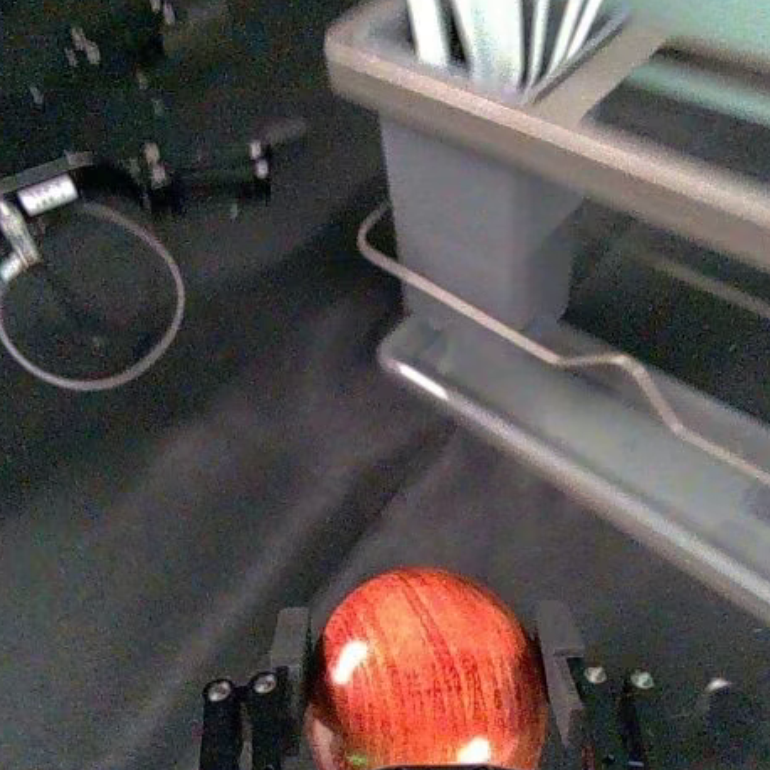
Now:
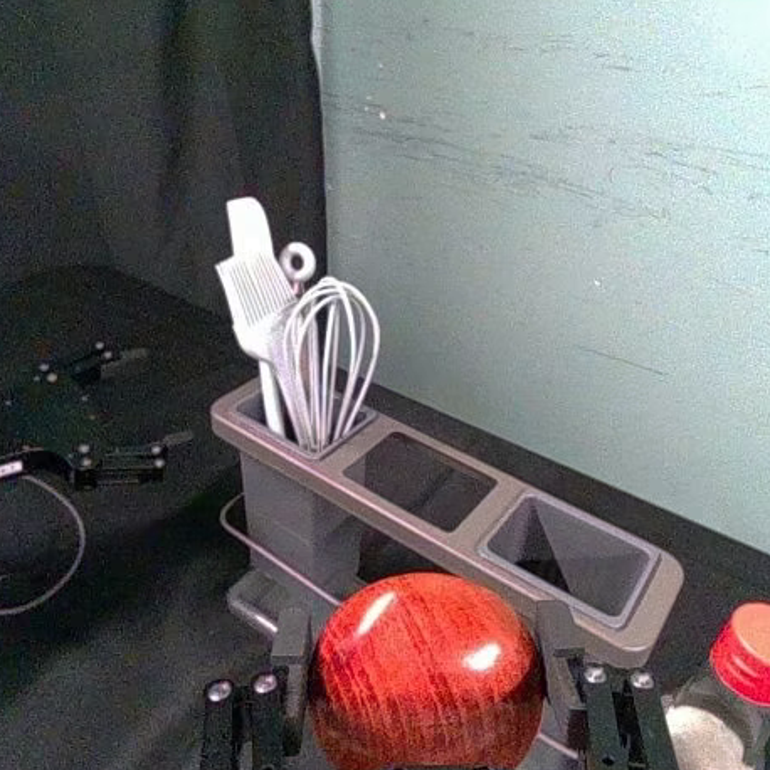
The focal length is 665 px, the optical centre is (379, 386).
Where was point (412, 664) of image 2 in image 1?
moved
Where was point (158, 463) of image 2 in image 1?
[261, 170]
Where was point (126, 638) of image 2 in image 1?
[252, 409]
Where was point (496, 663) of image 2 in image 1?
moved
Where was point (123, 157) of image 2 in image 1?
out of view
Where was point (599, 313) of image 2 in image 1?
out of view
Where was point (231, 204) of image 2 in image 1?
out of view
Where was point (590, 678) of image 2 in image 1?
on the gripper
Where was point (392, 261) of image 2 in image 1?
out of view
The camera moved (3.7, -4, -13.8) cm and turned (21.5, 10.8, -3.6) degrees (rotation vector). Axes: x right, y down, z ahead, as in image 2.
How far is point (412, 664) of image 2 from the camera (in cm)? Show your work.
Match in image 1: it moved, so can't triangulate
Depth by eye ≈ 14.2 cm
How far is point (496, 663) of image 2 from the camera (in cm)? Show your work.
Match in image 1: it moved, so can't triangulate
Depth by eye ≈ 14.4 cm
